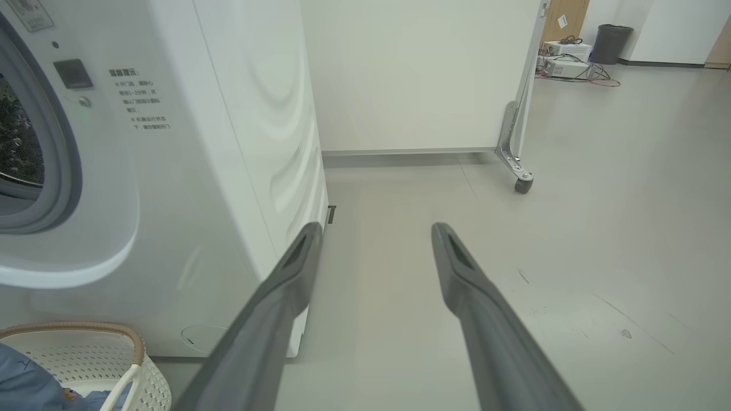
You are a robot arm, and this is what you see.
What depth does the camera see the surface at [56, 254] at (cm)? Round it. 33 centimeters
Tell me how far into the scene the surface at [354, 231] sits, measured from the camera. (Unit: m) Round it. 0.73 meters
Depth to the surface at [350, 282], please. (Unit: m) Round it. 0.60 meters
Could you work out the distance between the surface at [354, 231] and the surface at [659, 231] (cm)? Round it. 78 centimeters
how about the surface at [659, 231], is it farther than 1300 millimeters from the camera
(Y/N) N
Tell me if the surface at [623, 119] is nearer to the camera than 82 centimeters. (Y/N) N
